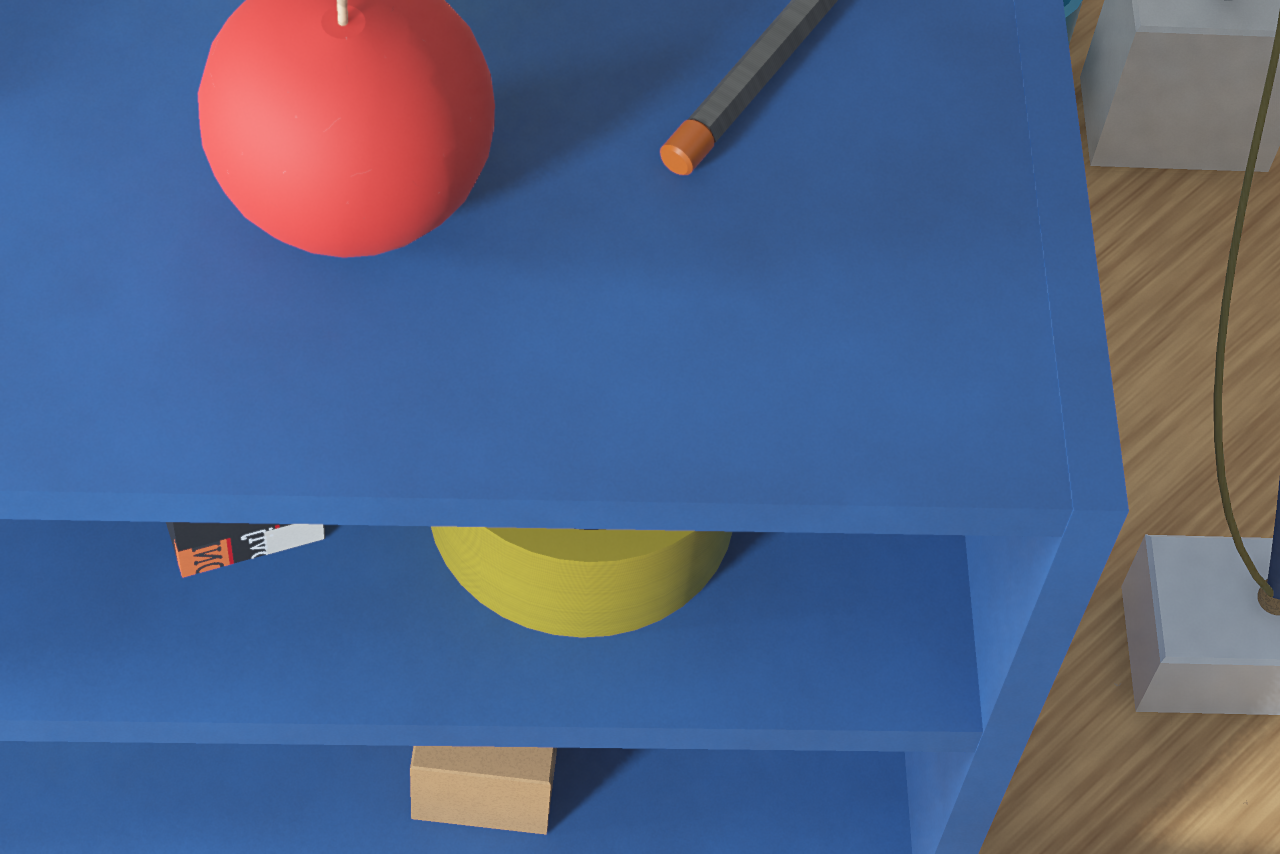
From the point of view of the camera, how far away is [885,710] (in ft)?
2.665

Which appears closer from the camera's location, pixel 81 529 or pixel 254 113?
pixel 254 113

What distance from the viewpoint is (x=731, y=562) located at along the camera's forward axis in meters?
0.836

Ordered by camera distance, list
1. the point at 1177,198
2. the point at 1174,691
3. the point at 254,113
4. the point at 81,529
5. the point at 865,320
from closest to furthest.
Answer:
the point at 254,113 < the point at 865,320 < the point at 81,529 < the point at 1174,691 < the point at 1177,198

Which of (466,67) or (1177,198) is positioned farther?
(1177,198)

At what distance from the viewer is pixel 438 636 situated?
0.816 meters

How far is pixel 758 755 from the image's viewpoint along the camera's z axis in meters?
0.951

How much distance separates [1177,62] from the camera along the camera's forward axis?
1.223m

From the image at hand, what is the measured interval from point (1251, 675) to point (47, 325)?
1.933 ft

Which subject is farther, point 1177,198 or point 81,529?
point 1177,198

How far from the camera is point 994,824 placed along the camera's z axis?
1.107 metres

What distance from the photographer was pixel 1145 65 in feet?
4.019

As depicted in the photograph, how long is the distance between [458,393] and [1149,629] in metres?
0.499

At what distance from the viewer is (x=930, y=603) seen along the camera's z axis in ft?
2.731

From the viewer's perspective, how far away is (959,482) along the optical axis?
697 mm

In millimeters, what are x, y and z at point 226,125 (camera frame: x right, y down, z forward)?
(-105, -77, 678)

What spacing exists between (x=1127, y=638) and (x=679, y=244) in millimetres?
489

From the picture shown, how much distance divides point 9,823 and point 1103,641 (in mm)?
482

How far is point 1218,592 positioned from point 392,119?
558 millimetres

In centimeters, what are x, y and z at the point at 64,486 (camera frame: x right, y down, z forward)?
(-14.6, 1.5, 68.0)

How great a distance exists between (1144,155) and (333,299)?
0.661 metres

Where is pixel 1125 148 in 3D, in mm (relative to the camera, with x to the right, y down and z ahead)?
(232, -133, 1278)

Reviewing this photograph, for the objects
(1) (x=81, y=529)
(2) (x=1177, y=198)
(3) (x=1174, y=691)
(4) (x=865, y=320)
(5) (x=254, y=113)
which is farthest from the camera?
(2) (x=1177, y=198)
